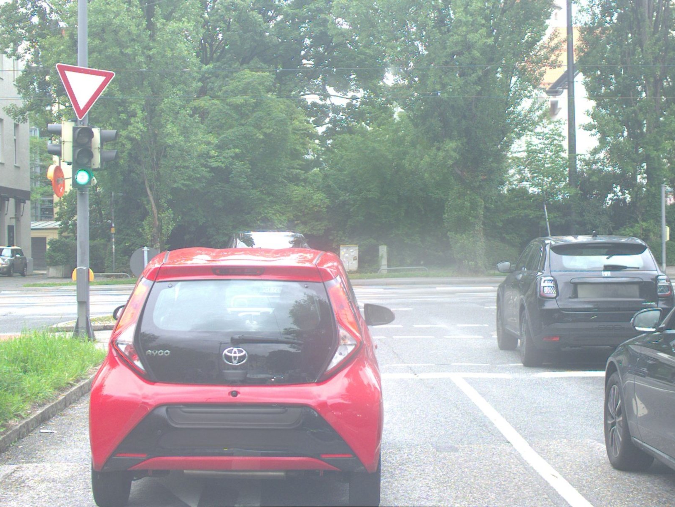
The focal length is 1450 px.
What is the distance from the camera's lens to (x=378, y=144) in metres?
58.4

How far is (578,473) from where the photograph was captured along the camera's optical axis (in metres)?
9.50

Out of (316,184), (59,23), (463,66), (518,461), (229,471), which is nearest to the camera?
(229,471)

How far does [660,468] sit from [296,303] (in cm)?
298

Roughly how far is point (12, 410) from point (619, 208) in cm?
5006

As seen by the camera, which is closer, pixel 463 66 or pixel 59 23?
pixel 463 66

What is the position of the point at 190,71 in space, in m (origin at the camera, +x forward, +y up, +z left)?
(51.04, 6.39, 5.21)

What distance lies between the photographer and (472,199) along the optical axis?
170ft

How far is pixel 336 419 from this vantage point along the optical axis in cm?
747

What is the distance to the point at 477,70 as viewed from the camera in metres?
49.9

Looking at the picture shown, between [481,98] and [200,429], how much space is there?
42.8 m

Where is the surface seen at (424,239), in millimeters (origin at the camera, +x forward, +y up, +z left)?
(58478, 557, -3511)

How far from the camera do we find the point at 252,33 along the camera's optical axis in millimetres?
66838

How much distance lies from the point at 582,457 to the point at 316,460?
3341mm

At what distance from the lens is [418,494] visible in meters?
8.84

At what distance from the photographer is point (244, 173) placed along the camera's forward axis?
189 ft

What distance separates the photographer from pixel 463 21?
170 feet

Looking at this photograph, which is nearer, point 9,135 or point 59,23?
point 59,23

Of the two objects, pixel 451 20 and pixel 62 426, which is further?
pixel 451 20

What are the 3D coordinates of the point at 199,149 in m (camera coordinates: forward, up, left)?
(50.90, 3.64, 4.85)

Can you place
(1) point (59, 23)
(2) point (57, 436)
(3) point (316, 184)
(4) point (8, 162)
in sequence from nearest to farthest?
(2) point (57, 436) < (1) point (59, 23) < (3) point (316, 184) < (4) point (8, 162)

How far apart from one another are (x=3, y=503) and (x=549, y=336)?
893 centimetres

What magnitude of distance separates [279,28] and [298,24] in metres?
1.20
